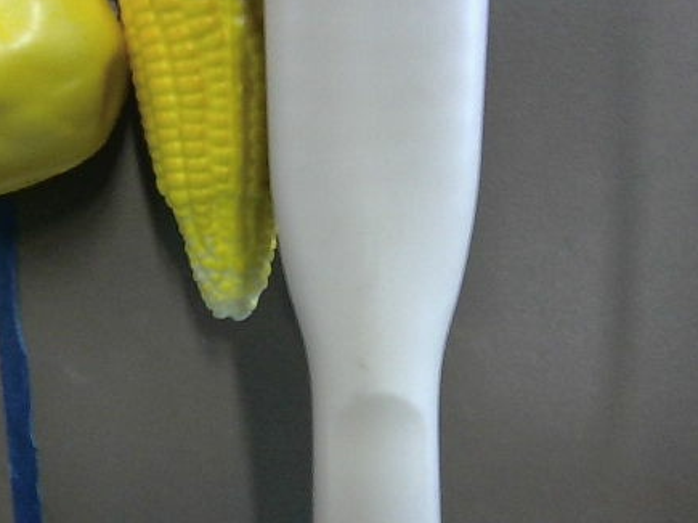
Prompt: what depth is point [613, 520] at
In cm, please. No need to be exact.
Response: 23cm

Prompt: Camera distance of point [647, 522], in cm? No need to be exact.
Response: 23cm

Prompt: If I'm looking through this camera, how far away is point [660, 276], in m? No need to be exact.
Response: 0.22m

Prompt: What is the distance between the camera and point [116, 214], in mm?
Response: 220mm

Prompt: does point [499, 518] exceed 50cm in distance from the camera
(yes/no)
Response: no

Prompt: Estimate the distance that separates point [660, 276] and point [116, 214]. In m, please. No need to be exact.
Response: 0.16m

